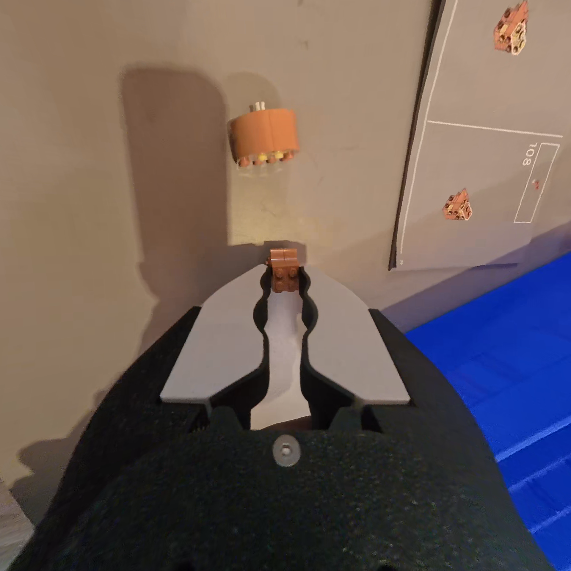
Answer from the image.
Estimate the distance between the camera and the point at (569, 182).
Answer: About 188 millimetres
Which is the more distant of the point at (450, 79) and the point at (147, 0)?
Answer: The point at (450, 79)
Find the real distance, not the image one, between the point at (96, 234) and the point at (271, 52).
Answer: About 132 millimetres
I'd like to know which is nearer the camera: the point at (428, 263) or the point at (271, 52).
Answer: The point at (271, 52)
Depth of the point at (96, 234) from the viewer?
Answer: About 132 millimetres
how far between the point at (147, 0) and the point at (142, 35)
Answer: About 13 millimetres
